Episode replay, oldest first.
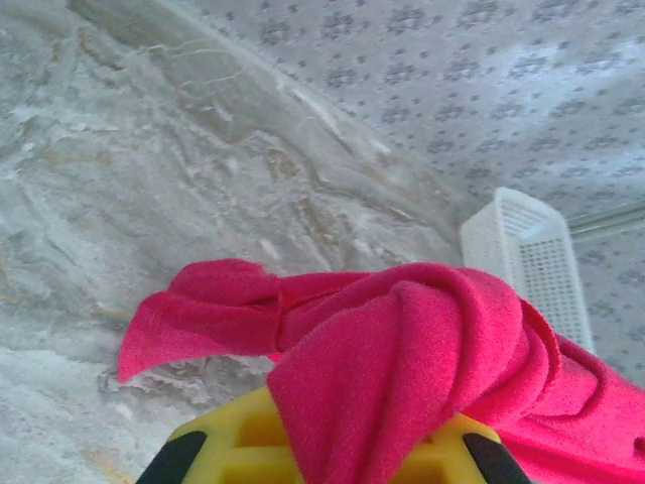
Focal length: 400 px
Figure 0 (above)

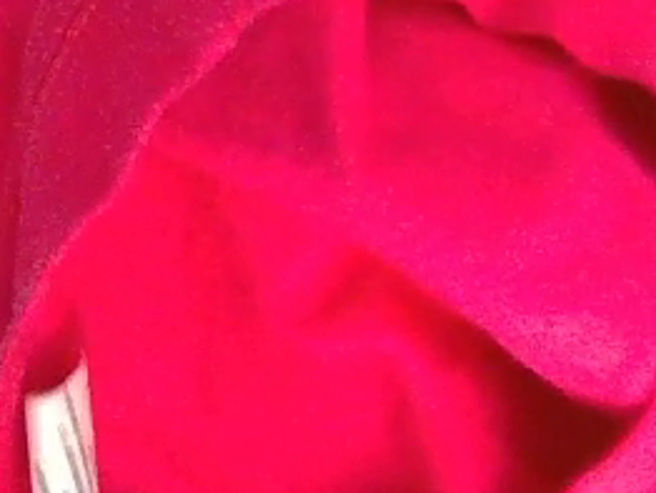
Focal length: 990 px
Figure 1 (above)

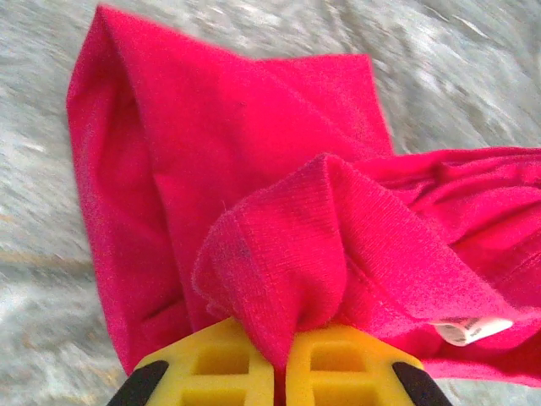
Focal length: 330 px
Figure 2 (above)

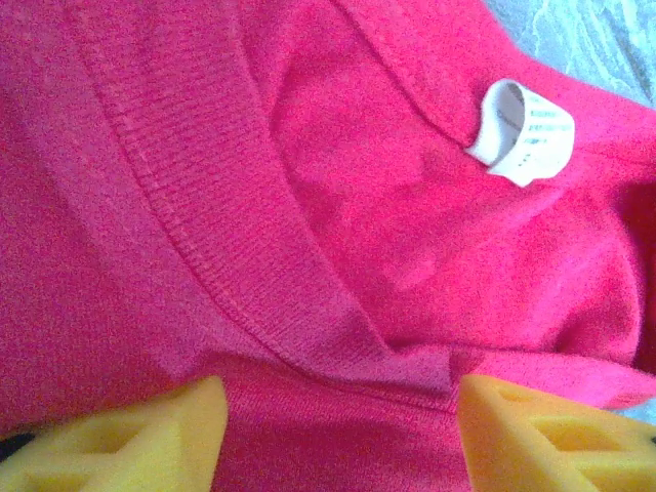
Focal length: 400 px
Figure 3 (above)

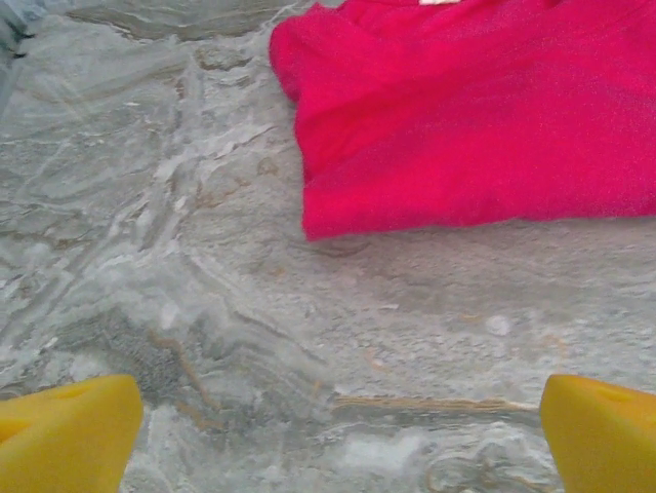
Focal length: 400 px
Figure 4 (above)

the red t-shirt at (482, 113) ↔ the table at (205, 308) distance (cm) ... 17.8
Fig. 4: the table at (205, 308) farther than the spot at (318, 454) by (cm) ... 4.1
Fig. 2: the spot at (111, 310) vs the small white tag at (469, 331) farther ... spot at (111, 310)
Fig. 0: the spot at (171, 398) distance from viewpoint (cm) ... 37.3
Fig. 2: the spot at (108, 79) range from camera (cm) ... 15.0
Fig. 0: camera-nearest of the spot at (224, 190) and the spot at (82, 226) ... spot at (82, 226)
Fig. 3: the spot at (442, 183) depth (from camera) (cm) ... 13.1
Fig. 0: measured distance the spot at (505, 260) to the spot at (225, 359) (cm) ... 44.2
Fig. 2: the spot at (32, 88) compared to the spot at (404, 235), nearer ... spot at (404, 235)
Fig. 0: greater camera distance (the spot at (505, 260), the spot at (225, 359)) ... spot at (505, 260)
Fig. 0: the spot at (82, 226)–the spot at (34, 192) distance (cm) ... 4.7
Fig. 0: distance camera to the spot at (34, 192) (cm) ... 34.8
